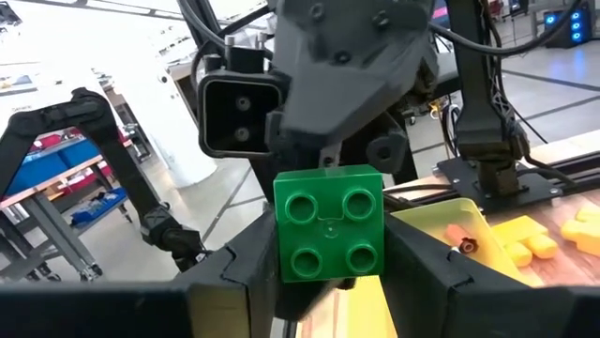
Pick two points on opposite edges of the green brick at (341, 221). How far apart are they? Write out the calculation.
Real size ≈ 3.2 cm
Opposite edges: (277, 228), (384, 218)
Size in the image = sqrt((384 - 277)^2 + (228 - 218)^2) = 107 px
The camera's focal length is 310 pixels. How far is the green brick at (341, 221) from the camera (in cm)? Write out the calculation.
Distance from the camera = focal length * real size / size in the image = 310 * 3.2 / 107 = 9.3 cm
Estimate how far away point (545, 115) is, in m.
2.603
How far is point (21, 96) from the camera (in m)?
3.667
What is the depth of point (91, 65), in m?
3.842
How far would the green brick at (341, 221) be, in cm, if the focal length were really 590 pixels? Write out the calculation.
Distance from the camera = focal length * real size / size in the image = 590 * 3.2 / 107 = 17.6 cm
